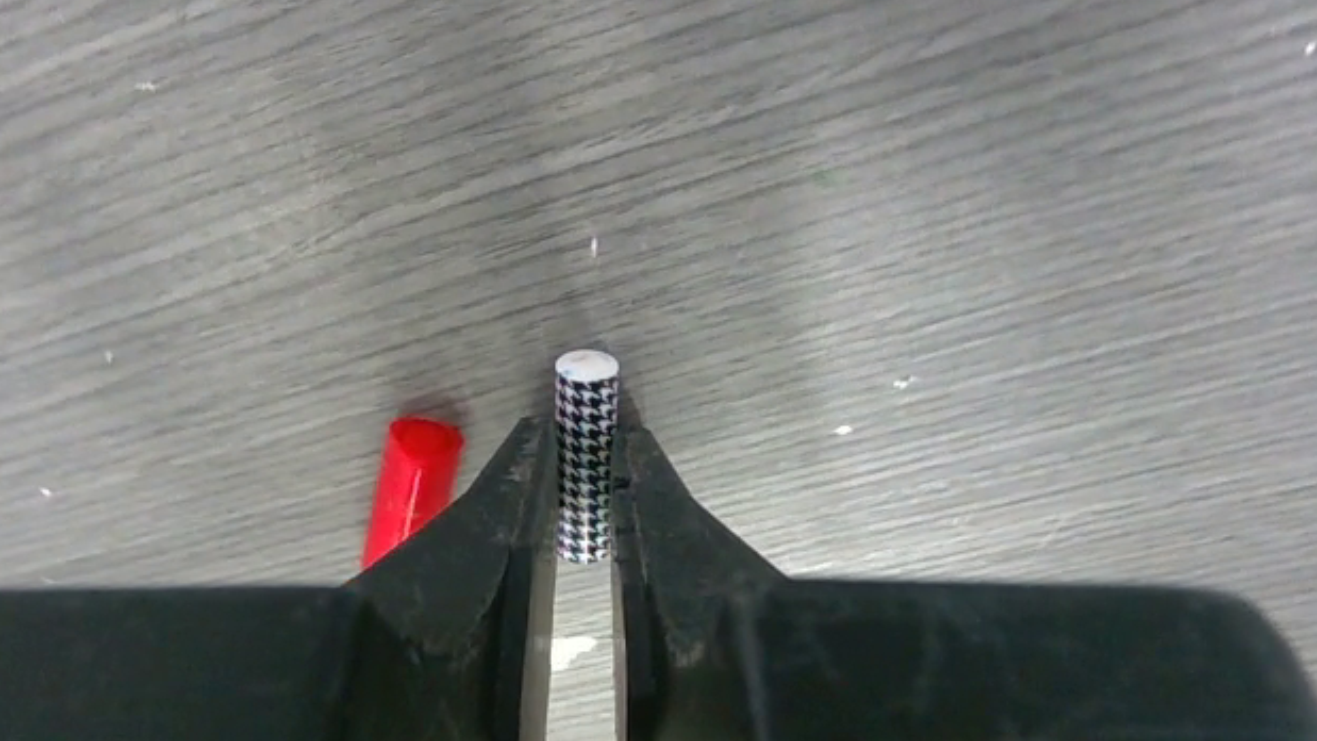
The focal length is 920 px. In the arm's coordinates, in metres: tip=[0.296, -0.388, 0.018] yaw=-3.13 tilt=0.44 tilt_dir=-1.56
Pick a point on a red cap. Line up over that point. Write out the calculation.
Red cap: pixel (422, 456)
Where the gripper would land: (578, 434)
Error right in the image ≈ -0.024 m
Error up in the image ≈ 0.000 m
Image right, in the arm's axes = (cos(yaw), sin(yaw)) = (cos(-3.13), sin(-3.13)) = (-1.000, -0.012)
Image up, in the arm's axes = (-sin(yaw), cos(yaw)) = (0.012, -1.000)
Move = error right × image right + error up × image up = -0.024 × (-1.000, -0.012) + 0.000 × (0.012, -1.000) = (0.024, 0.000) m
Goal = tip + move = (0.296, -0.388) + (0.024, 0.000) = (0.320, -0.388) m
Length of the move = √(0.024² + 0.000²) = 0.024 m
Lined up already (within 0.02 m)? 0.024 ≥ 0.02, so no
